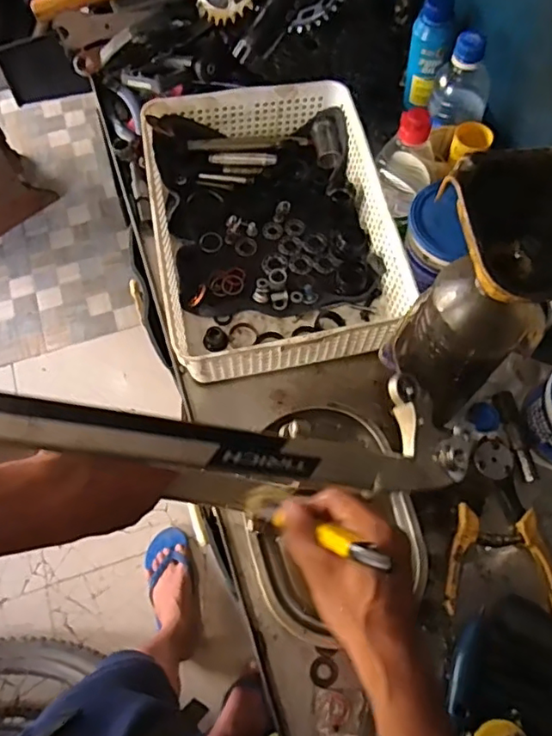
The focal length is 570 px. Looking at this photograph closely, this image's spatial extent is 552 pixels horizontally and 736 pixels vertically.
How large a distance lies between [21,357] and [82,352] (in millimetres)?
166

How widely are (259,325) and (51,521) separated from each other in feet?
1.089

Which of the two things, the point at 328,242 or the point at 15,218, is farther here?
the point at 15,218

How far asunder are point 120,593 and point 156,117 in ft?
3.575

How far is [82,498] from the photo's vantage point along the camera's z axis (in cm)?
36.7

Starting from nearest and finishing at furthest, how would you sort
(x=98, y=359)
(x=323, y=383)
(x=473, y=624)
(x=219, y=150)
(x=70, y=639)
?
(x=473, y=624)
(x=323, y=383)
(x=219, y=150)
(x=70, y=639)
(x=98, y=359)

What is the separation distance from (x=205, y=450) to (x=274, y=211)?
0.418 m

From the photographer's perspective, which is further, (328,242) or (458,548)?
(328,242)

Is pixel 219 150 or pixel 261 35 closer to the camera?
pixel 261 35

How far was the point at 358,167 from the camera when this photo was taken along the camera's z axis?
0.655 metres

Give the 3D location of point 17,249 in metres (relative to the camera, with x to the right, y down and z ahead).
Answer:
(-0.751, -0.344, 1.647)

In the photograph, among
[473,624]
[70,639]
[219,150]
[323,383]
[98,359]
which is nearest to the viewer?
[473,624]

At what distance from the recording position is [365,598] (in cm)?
39.0

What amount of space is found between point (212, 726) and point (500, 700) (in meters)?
0.882

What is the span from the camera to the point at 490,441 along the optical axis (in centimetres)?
57.6

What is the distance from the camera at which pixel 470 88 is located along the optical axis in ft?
2.053

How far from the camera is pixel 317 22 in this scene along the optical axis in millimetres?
709

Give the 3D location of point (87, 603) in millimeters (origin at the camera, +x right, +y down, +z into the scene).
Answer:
(-435, 543, 1307)

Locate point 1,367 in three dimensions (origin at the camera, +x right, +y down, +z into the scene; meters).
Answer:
(-0.744, -0.001, 1.535)

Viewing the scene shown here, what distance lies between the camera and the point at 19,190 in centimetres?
162.9

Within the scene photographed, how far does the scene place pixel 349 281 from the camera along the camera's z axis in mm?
633

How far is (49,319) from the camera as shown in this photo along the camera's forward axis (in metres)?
1.588

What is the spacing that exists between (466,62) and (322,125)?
182 millimetres
